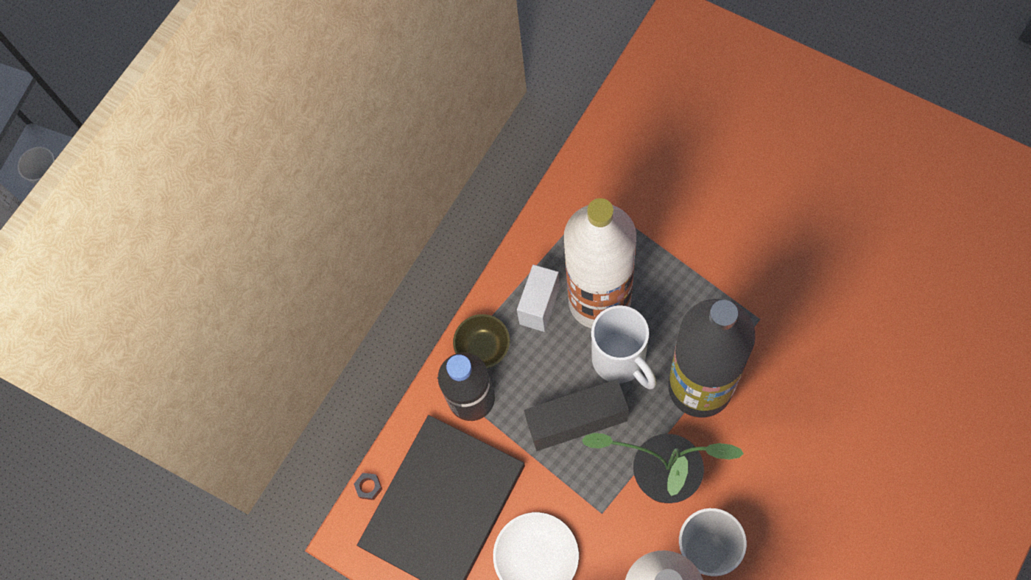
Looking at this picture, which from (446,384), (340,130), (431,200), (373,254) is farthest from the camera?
(431,200)

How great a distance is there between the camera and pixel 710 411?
152.9cm

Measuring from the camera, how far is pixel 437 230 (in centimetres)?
234.3

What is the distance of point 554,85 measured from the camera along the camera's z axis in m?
2.439

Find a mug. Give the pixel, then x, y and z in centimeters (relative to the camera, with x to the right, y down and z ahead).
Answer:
(621,341), at (14.6, 7.1, 159.7)

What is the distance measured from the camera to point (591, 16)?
2.490 metres

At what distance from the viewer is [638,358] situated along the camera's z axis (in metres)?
1.491

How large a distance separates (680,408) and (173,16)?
808mm

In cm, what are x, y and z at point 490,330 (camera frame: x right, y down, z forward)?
(-3.5, 5.7, 161.2)

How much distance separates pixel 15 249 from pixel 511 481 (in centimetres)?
67.5

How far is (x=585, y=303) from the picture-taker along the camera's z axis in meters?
1.520

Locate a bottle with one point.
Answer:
(710, 357)

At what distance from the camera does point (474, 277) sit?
2.302 metres

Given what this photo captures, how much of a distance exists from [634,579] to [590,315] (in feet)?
1.364

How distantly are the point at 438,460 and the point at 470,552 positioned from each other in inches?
5.07

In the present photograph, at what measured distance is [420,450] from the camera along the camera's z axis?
1543 millimetres

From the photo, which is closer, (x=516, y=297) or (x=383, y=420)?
(x=516, y=297)

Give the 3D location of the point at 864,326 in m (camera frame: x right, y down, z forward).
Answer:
(0.479, 0.050, 1.587)

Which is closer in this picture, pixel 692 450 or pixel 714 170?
pixel 692 450
